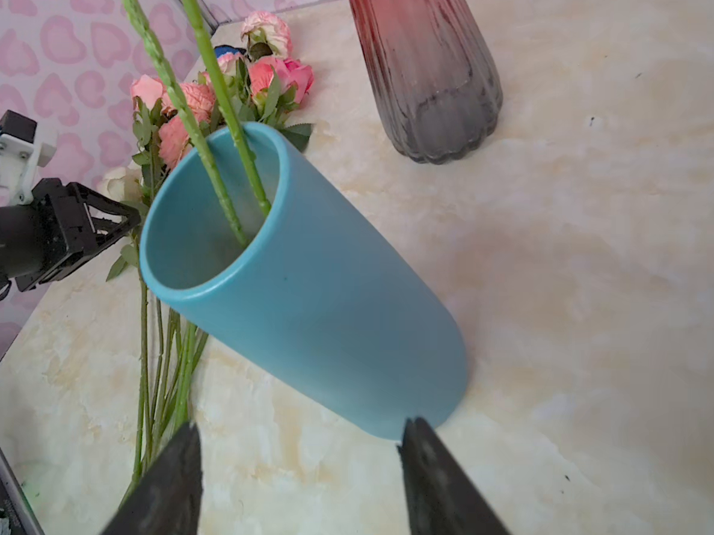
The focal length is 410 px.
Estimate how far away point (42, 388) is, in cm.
51.0
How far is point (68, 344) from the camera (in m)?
0.527
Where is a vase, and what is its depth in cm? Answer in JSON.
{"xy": [316, 302], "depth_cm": 14.8}
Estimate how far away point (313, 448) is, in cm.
30.1
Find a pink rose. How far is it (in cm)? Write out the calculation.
Location: (264, 28)
Endpoints: (243, 20), (291, 41)
Size in the image = √((291 - 243)² + (41 - 20)²) = 52 px
Actual size ≈ 6.8 cm
Depth = focal length × actual size / size in the image = 410 × 6.8 / 52 = 53.6 cm
